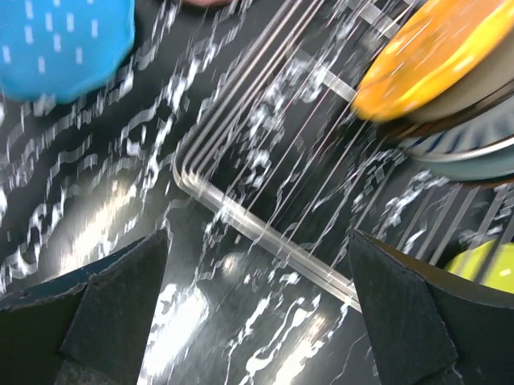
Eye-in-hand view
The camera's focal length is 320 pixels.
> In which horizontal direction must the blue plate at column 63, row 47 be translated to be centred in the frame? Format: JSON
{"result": "right"}
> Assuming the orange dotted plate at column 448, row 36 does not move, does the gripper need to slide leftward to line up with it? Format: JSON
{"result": false}
